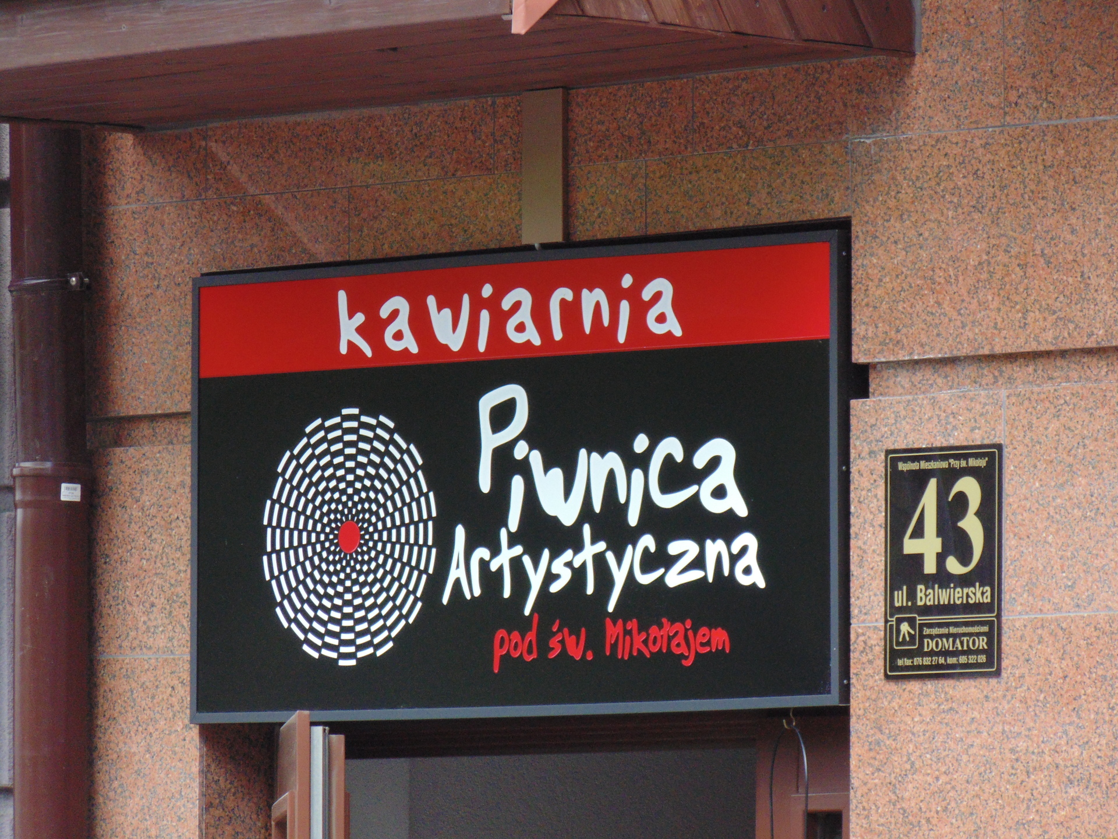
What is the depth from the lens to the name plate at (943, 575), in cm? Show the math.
Edge pixels: (944, 446), (941, 675)
True size parallel to the image plane ≈ 30.7 cm
Size in the image = √((944 − 941)² + (675 − 446)²) = 229 px
Focal length ≈ 11640 px
Depth = focal length × true size / size in the image = 11640 × 30.7 / 229 = 1560.5 cm
